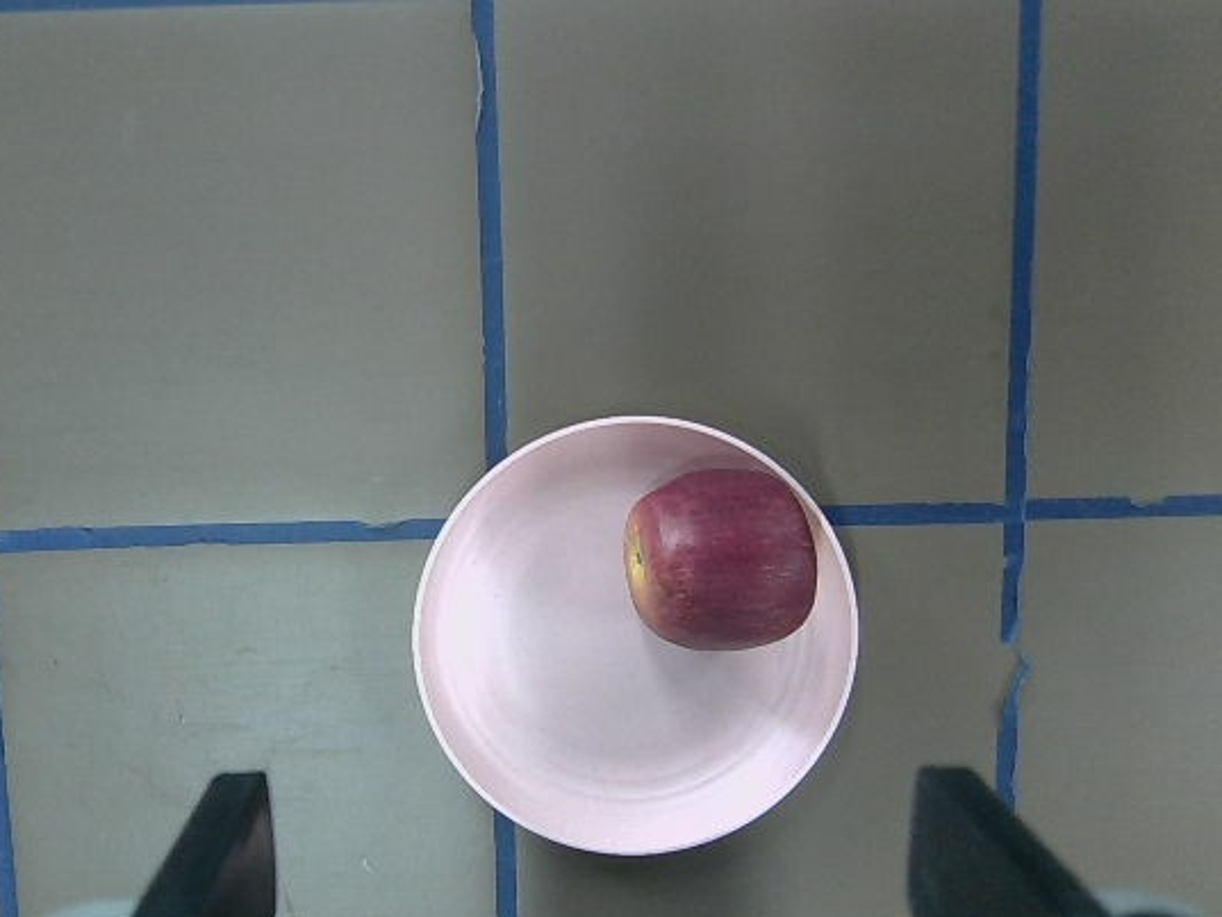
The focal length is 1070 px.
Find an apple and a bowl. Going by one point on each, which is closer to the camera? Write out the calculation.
Apple: at (717, 540), depth ≈ 41.5 cm
Bowl: at (617, 740), depth ≈ 49.8 cm
Depths: 41.5 < 49.8
Answer: apple
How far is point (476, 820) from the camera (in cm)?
50.9
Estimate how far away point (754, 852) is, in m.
0.512
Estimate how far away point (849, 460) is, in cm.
49.1
